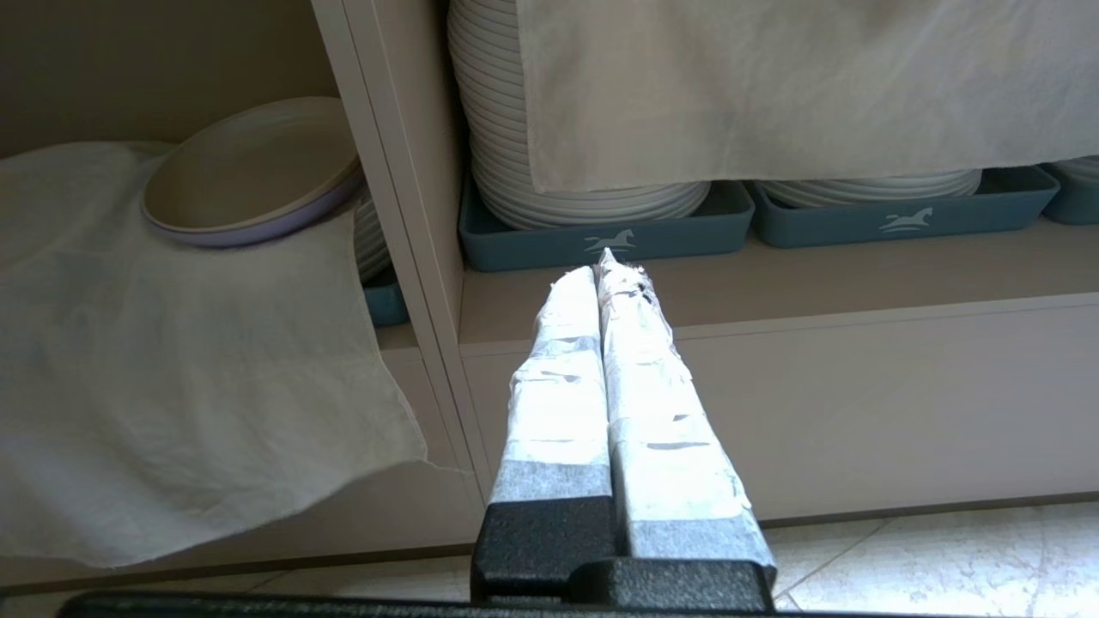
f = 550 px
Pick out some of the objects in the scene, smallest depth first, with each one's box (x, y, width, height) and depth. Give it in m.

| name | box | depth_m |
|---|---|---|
| white cloth | [518, 0, 581, 191] | 0.385 |
| stack of white plates | [448, 0, 261, 229] | 0.390 |
| blue plastic tray | [364, 266, 45, 62] | 0.426 |
| white cloth | [0, 143, 426, 423] | 0.428 |
| stack of white plates | [349, 183, 42, 99] | 0.430 |
| stack of white plates | [759, 169, 222, 39] | 0.458 |
| blue plastic tray | [458, 177, 297, 94] | 0.460 |
| blue plastic tray | [750, 167, 310, 81] | 0.464 |
| beige round plate | [143, 97, 215, 136] | 0.485 |

